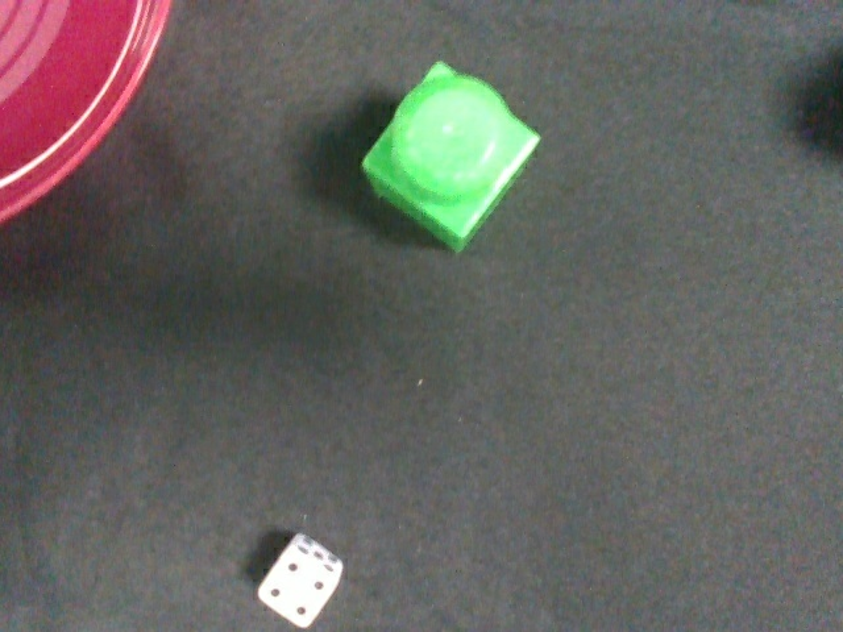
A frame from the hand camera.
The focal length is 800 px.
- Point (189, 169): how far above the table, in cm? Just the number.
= 0.0
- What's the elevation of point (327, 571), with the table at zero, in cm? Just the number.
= 1.5
